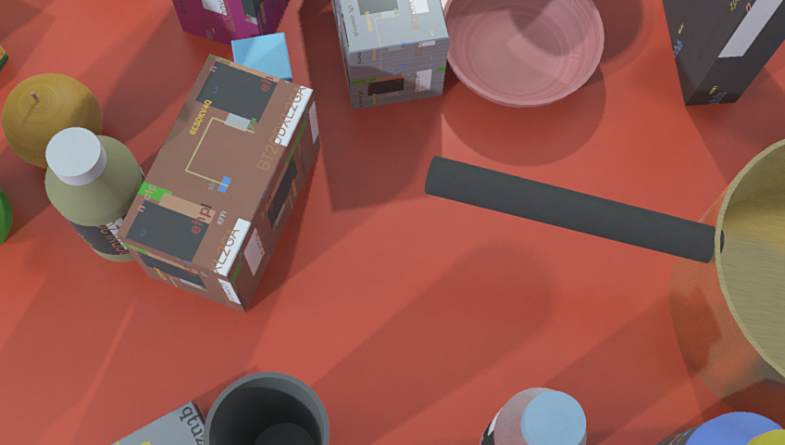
**Question:** Depth of the box @ (224, 183) from the viewer? Measure in mm.
**Answer:** 541 mm.

**Question:** The spot at pixel (123, 214) and the bowl @ (523, 47): which is further from the camera?
**Answer:** The bowl @ (523, 47).

**Question:** How far is the bottle @ (93, 186) from me, looking through this camera? Measure in mm.
**Answer:** 523 mm.

**Question:** Is the spot at pixel (544, 342) in excess of 1000 mm from the lens?
**Answer:** No.

**Question:** The spot at pixel (615, 369) closer than 300 mm to the lens?
**Answer:** No.

**Question:** I'm trying to tell which is farther from the camera, the spot at pixel (232, 161) or the spot at pixel (771, 134).
**Answer:** The spot at pixel (771, 134).

**Question:** What depth would a depth sensor at the camera report for the spot at pixel (209, 232)? Measure in mm.
**Answer:** 530 mm.

**Question:** Are the camera and the spot at pixel (72, 84) separated by more than 1300 mm?
**Answer:** No.

